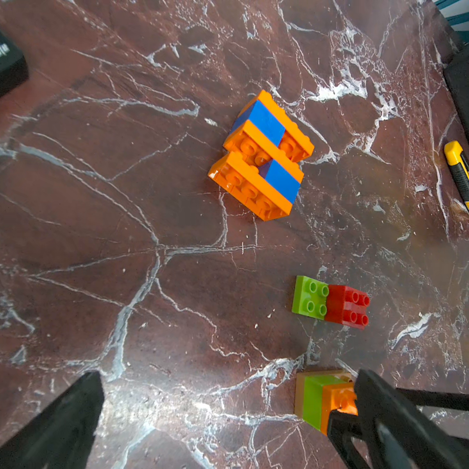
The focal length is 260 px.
> How far back from the lens is the orange-and-blue lego assembly at pixel x=261, y=174?
20.2 cm.
> In the wrist view, how should the gripper be shifted to sit in line with the orange-and-blue lego assembly at pixel x=261, y=174?
Right 2.7 cm / up 3.5 cm.
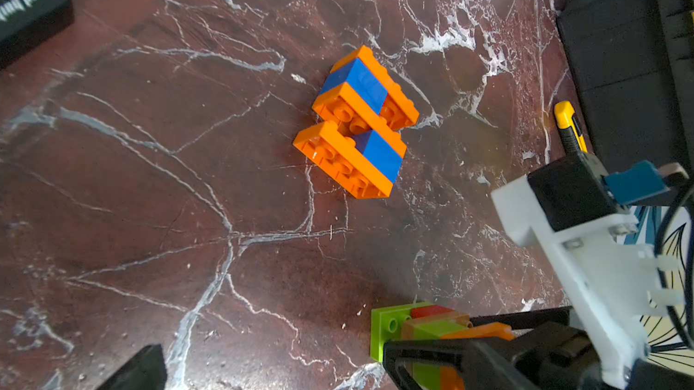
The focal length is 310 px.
> How far back from the lens is the orange-and-blue lego build at pixel x=398, y=112?
21.9 cm.
> In the wrist view, how should the gripper be shifted to sit in line with the orange-and-blue lego build at pixel x=398, y=112?
Right 6.1 cm / up 3.0 cm.
